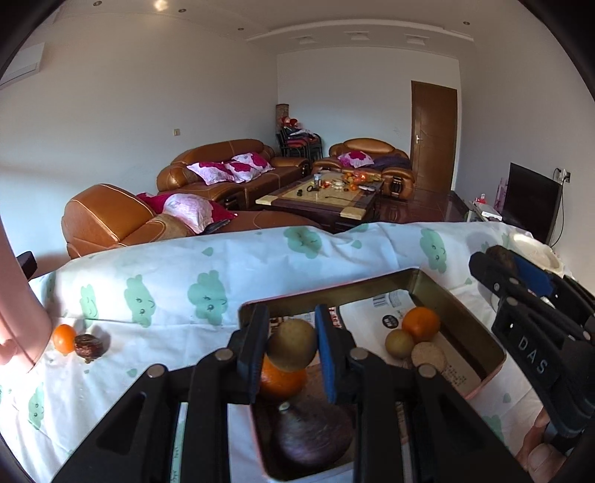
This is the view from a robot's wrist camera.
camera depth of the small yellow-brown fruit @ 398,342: 171 mm
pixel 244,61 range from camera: 2754 mm
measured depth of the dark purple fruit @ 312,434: 94 mm
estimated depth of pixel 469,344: 157 mm
